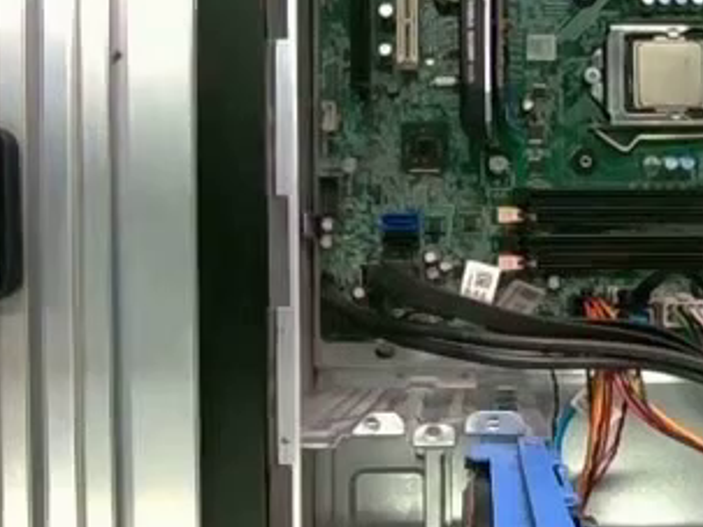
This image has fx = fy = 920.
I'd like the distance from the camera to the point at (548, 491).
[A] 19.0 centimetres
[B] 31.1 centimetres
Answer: [A] 19.0 centimetres
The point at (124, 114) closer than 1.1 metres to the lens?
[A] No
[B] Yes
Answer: [B] Yes
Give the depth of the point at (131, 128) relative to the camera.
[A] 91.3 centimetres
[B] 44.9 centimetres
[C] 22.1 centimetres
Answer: [B] 44.9 centimetres
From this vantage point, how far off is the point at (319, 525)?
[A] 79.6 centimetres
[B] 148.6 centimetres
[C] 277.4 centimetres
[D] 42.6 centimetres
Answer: [D] 42.6 centimetres
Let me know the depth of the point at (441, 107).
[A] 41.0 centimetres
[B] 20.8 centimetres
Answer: [A] 41.0 centimetres
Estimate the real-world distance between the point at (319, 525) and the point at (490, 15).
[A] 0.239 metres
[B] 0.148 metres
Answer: [A] 0.239 metres
